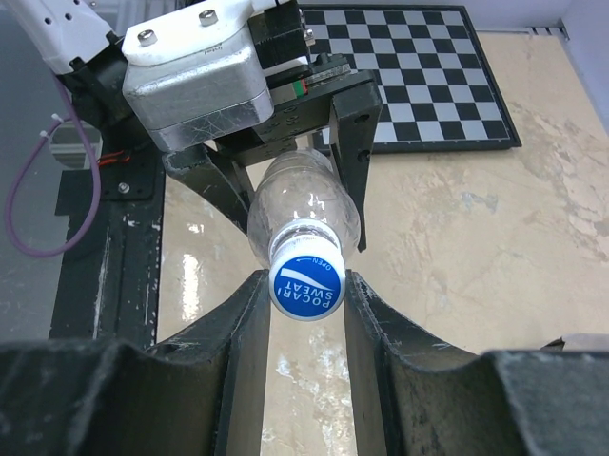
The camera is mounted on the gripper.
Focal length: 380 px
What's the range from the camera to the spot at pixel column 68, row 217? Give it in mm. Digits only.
459

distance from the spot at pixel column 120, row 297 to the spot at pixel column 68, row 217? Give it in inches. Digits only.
5.0

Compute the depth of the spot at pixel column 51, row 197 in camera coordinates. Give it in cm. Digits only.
46.7

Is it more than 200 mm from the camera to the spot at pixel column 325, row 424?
yes

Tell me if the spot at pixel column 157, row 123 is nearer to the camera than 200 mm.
yes

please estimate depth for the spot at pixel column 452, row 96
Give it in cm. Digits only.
58.3

